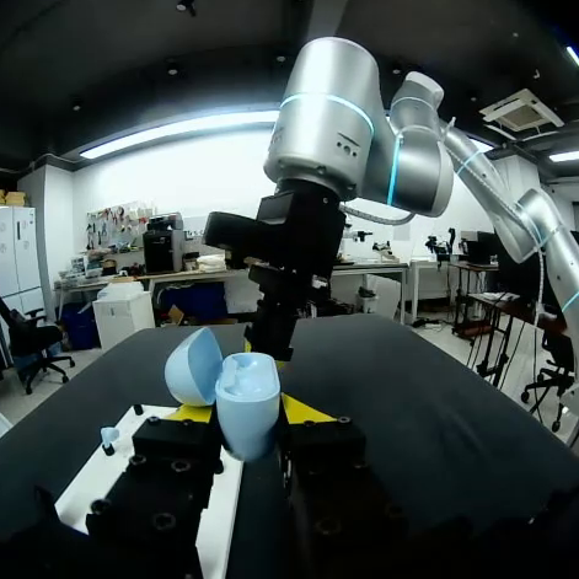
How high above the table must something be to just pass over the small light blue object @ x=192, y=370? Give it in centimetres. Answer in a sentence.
It reaches 16.1 centimeters.
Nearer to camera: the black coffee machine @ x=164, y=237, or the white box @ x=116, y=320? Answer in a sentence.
That's the white box.
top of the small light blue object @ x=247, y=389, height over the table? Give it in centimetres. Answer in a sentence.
Its top is 14.7 centimeters up.
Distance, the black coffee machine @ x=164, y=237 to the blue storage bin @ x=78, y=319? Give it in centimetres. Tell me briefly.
140.1 centimeters
